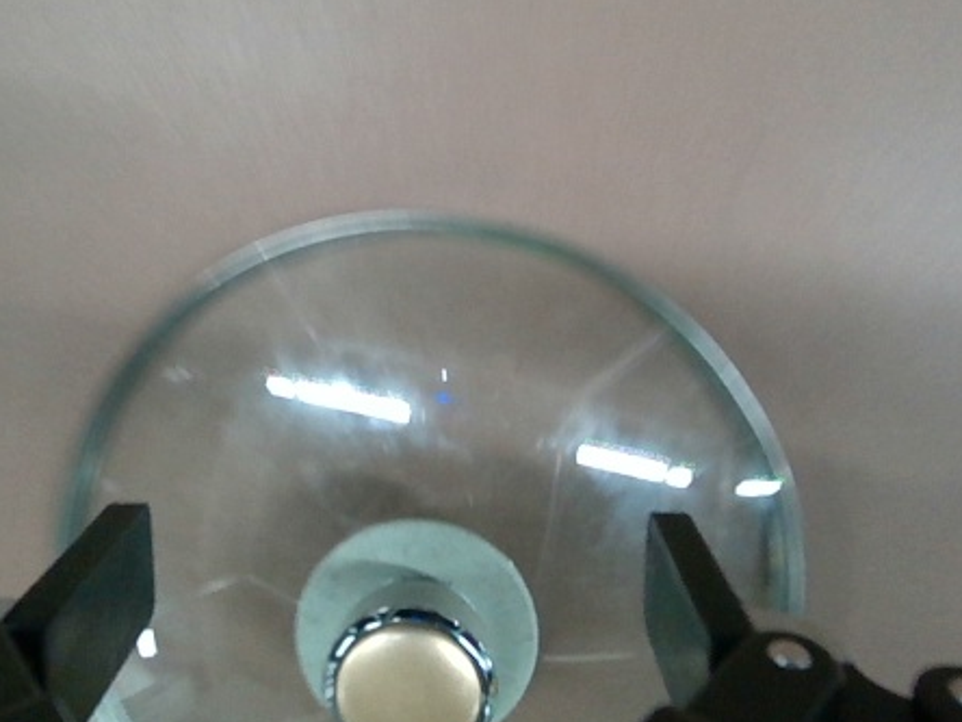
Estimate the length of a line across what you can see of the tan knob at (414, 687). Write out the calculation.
True size ≈ 3.9 cm
Edge pixels: (334, 687), (484, 687)
Size in pixels = 484 - 334 = 150 px
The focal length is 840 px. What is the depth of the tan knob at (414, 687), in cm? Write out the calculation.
Depth = focal length * true size / size in pixels = 840 * 3.9 / 150 = 21.8 cm
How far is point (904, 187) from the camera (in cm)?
26.3
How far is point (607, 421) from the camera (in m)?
0.271
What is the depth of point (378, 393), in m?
0.273
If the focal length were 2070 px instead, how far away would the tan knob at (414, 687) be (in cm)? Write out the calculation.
Depth = focal length * true size / size in pixels = 2070 * 3.9 / 150 = 53.8 cm
